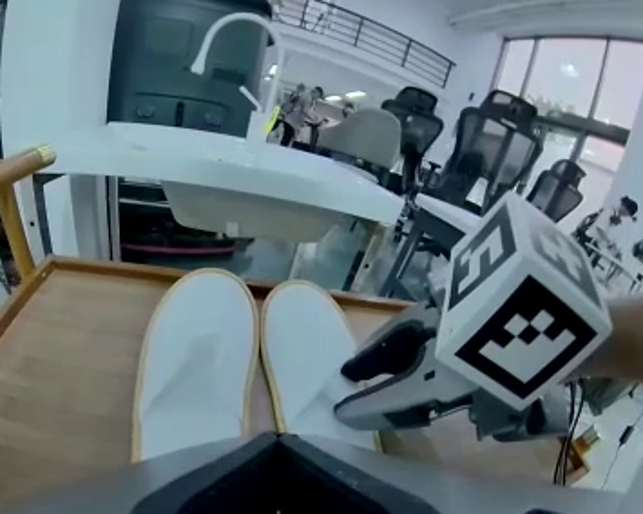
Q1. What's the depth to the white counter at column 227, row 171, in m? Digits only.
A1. 0.400

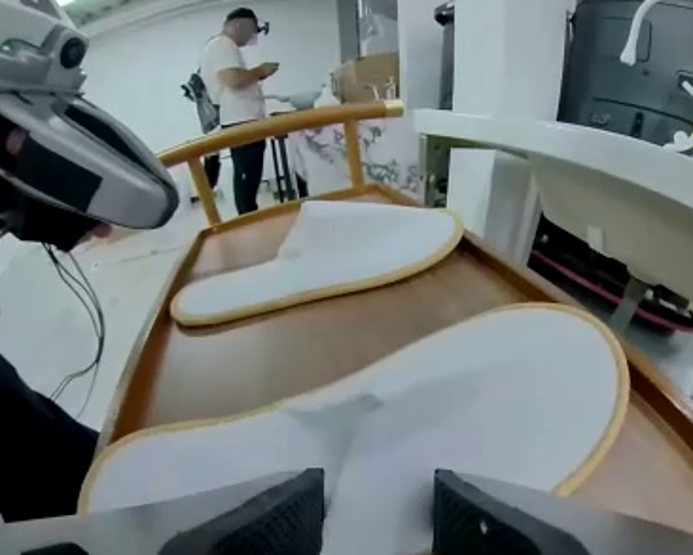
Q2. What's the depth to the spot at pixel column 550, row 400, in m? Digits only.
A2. 0.094

